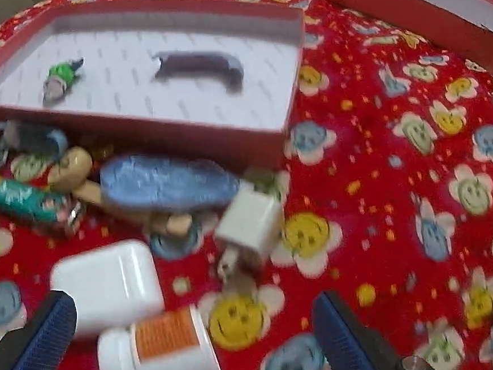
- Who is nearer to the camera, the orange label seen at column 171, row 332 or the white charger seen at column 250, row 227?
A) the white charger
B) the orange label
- B
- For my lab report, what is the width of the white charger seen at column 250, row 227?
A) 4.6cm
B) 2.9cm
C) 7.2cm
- B
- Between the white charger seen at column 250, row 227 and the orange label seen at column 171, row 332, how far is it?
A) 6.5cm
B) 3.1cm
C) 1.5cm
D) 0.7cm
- A
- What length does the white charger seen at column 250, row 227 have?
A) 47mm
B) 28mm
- A
